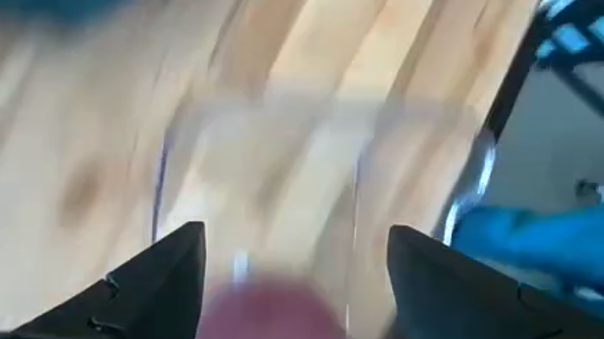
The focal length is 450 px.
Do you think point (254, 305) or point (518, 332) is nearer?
point (518, 332)

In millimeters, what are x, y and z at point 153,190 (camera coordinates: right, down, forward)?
(-91, 13, 267)

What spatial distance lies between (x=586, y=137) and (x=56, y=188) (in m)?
1.922

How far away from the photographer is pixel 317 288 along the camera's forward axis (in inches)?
12.89

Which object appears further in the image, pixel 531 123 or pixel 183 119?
pixel 531 123

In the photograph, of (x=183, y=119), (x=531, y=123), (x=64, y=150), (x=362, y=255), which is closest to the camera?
(x=64, y=150)

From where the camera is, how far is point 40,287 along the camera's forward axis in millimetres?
245

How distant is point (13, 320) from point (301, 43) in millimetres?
242

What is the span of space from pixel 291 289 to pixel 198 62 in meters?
0.162

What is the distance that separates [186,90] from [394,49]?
156 mm

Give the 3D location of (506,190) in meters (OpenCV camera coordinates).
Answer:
(0.693, 0.071, 1.584)

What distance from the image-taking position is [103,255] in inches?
10.16

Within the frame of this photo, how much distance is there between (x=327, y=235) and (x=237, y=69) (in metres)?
0.133

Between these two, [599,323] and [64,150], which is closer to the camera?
[599,323]

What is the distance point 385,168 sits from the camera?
34.2cm

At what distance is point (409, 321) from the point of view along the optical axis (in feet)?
0.318

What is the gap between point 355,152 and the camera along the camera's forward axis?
0.329 metres

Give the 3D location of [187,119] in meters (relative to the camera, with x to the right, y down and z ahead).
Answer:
(-0.071, -0.031, 0.272)

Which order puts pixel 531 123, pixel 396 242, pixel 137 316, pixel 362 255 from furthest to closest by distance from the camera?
pixel 531 123, pixel 362 255, pixel 396 242, pixel 137 316

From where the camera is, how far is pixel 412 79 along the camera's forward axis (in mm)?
343

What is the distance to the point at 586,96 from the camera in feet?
5.641

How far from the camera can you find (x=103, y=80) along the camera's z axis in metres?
0.248
